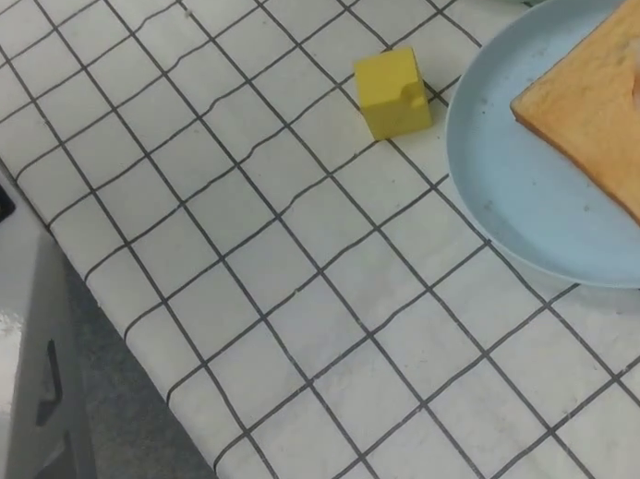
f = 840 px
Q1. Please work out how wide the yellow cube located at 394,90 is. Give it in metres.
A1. About 0.038 m across.

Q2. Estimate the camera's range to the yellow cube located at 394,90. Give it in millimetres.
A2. Estimated at 460 mm.

